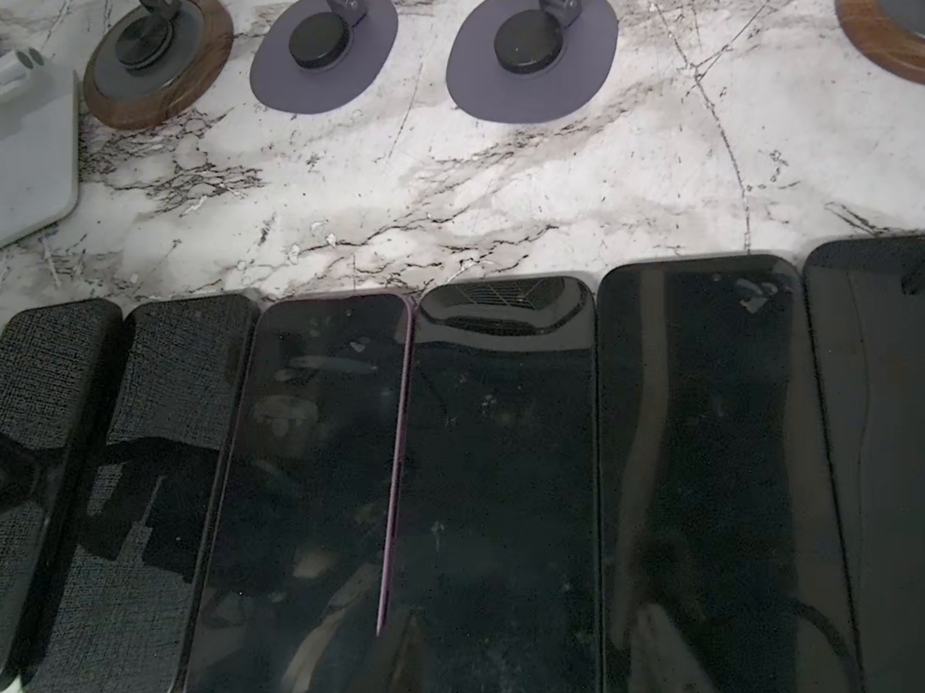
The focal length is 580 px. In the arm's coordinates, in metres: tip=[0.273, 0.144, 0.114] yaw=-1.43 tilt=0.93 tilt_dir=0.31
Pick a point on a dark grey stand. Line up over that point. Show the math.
Dark grey stand: at (536, 44)
Spot straight below the gripper: (580, 627)
Gap right in the image ≈ -0.008 m
Gap up in the image ≈ 0.228 m
Image right, in the arm's axes = (cos(yaw), sin(yaw)) = (cos(-1.43), sin(-1.43)) = (0.140, -0.990)
Image up, in the arm's axes = (-sin(yaw), cos(yaw)) = (0.990, 0.140)
Move = gap right × image right + gap up × image up = -0.008 × (0.140, -0.990) + 0.228 × (0.990, 0.140) = (0.225, 0.040) m
Goal = tip + move = (0.273, 0.144) + (0.225, 0.040) = (0.498, 0.184) m
Distance to move = √(0.225² + 0.040²) = 0.229 m
Lined up to begin with (within 0.02 m)? 0.229 ≥ 0.02, so no
